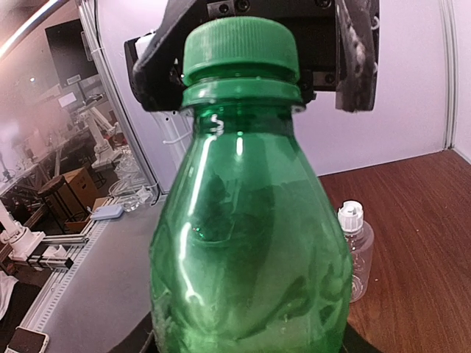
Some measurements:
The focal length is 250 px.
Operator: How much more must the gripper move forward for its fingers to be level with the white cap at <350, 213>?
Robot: That'd be 6.9 inches.
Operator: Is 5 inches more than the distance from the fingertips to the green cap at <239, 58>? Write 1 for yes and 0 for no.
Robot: 1
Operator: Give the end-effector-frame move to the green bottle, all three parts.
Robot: Estimate: 0.0 inches right, 1.9 inches up and 0.8 inches back.
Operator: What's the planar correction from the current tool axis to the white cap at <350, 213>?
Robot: To center the white cap at <350, 213> on the tool axis, the gripper moves 5.2 inches right and 2.7 inches down.
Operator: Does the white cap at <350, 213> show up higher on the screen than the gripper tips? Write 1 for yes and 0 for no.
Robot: 1.
